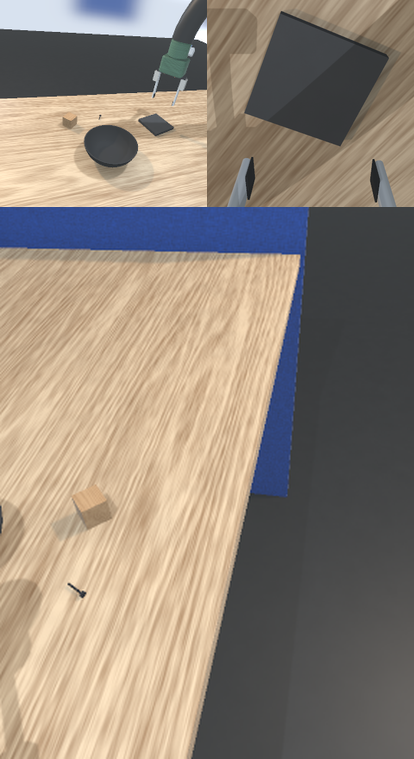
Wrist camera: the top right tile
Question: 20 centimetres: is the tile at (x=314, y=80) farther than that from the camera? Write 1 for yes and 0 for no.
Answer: 1

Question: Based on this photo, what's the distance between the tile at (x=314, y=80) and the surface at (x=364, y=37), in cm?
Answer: 5.1 centimetres

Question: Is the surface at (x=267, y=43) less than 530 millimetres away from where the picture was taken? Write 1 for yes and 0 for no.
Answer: 1

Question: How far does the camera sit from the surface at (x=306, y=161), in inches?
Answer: 11.4 inches

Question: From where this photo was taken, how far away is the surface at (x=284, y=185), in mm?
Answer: 305 millimetres

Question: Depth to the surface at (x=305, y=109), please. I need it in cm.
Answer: 25.4 centimetres

